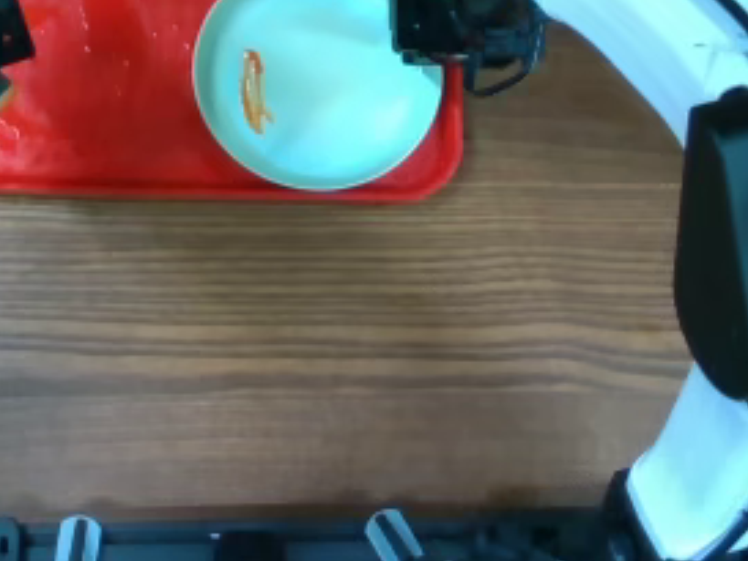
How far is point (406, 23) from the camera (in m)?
0.820
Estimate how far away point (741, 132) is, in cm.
46.8
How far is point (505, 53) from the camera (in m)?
0.824
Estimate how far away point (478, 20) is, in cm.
77.8
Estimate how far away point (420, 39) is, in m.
0.818
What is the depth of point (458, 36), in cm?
81.2
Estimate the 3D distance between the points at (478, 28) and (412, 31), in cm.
4.7
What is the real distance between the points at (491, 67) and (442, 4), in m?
0.069
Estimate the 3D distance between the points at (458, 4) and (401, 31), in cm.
4.9
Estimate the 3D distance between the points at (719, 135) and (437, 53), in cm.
35.8
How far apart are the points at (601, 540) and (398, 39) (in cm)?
32.5
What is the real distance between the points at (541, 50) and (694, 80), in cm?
31.6
